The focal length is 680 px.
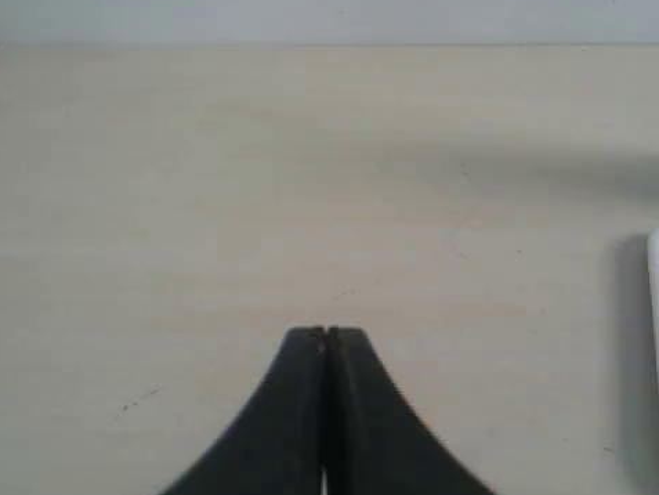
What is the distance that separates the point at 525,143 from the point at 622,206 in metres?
0.09

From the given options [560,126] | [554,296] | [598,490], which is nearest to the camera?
[598,490]

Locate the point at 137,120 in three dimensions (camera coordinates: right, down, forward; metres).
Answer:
(-0.155, -0.102, 0.543)

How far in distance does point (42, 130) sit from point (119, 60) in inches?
5.33

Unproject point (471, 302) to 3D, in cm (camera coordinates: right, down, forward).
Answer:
(7.8, 3.0, 37.5)

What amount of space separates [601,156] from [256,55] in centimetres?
32.6

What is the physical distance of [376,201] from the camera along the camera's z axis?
449 millimetres

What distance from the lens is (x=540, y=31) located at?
2.053 ft

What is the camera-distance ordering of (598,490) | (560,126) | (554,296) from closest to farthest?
(598,490), (554,296), (560,126)

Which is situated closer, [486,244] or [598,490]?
[598,490]

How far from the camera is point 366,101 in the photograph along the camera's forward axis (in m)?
0.56

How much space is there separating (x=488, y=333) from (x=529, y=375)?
3.1cm

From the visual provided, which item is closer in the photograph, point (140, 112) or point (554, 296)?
point (554, 296)

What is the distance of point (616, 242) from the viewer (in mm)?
410

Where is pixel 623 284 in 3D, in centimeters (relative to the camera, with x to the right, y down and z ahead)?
(16.3, 2.0, 38.3)

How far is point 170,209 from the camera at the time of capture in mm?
449

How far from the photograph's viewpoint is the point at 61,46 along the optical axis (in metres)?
0.66

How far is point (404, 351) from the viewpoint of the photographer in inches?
13.76

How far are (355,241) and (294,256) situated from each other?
0.04 m

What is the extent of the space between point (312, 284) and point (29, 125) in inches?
11.88

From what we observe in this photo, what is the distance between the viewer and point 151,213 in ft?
1.46

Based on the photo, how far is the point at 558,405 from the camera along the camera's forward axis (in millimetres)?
323

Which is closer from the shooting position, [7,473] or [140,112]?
[7,473]
